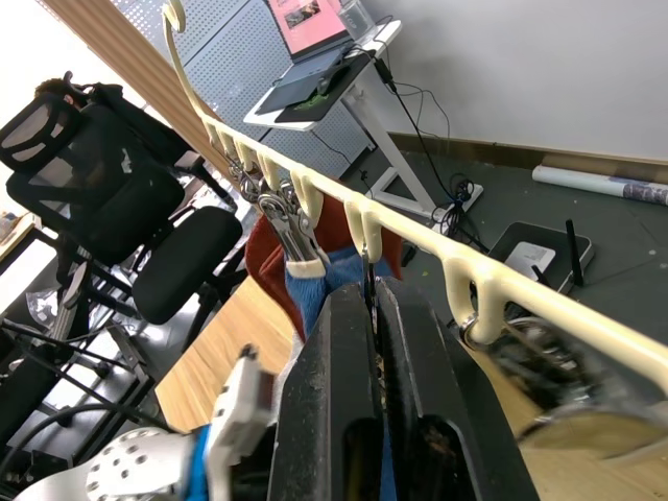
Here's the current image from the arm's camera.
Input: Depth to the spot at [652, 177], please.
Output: 1026 millimetres
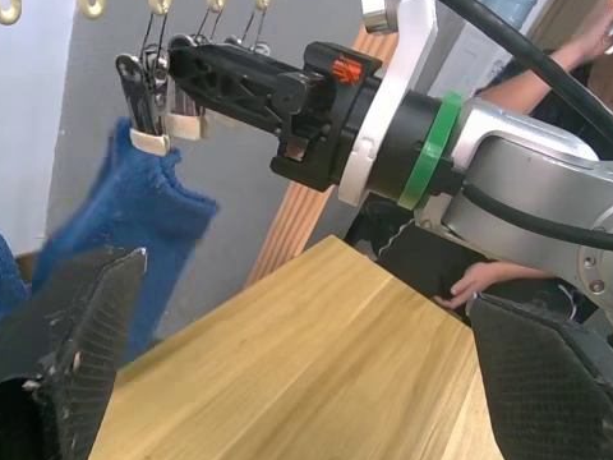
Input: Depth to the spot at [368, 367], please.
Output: 487 millimetres
